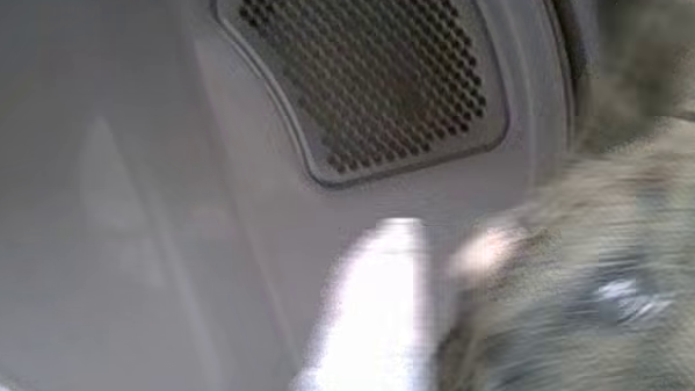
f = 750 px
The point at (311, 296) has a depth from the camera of 573 millimetres.
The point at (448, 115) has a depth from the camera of 586 millimetres.
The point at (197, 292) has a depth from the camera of 571 millimetres.
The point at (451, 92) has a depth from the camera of 586 millimetres.
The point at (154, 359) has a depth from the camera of 567 millimetres.
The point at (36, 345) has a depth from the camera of 557 millimetres.
